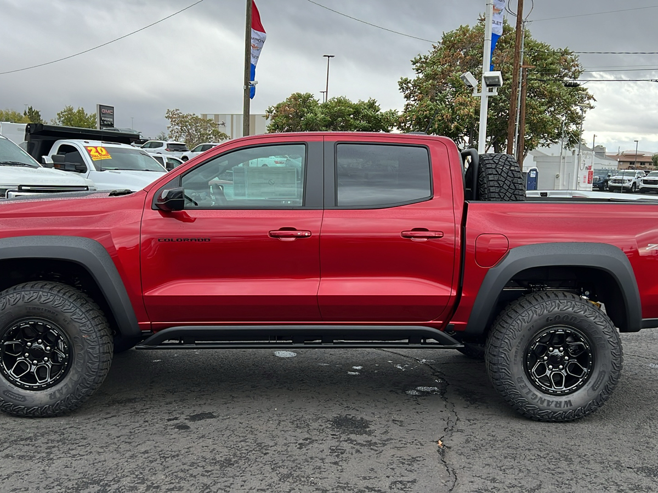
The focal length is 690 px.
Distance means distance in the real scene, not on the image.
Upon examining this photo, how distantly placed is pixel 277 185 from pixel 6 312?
1837mm

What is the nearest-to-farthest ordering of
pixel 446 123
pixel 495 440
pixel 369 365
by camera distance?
pixel 495 440 → pixel 369 365 → pixel 446 123

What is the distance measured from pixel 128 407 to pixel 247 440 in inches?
39.8

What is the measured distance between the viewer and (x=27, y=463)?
3.64 meters

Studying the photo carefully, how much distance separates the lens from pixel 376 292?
4279mm

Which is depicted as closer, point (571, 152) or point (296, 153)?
point (296, 153)

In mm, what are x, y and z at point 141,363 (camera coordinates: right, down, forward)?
(-1550, 967, 5654)

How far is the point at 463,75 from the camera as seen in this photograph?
17.0 metres

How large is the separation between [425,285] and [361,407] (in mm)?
988

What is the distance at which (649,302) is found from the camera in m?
4.38

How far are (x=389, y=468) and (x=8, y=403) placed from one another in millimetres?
2400

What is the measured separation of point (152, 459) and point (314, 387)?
5.35 feet

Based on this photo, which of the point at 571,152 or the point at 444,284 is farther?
the point at 571,152

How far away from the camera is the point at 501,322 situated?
14.4ft

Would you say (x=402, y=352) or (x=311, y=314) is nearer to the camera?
(x=311, y=314)

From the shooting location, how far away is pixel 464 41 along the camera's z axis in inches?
1556

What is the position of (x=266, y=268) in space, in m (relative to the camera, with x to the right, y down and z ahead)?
(-0.39, 0.14, 4.28)

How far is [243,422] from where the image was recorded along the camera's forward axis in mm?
4321

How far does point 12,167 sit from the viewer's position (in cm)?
1004

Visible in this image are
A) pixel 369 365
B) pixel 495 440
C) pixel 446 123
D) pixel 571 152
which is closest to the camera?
pixel 495 440

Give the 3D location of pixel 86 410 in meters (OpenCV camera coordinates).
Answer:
(-1.59, 1.08, 4.50)

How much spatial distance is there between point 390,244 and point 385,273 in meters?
0.19

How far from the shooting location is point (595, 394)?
4.33m
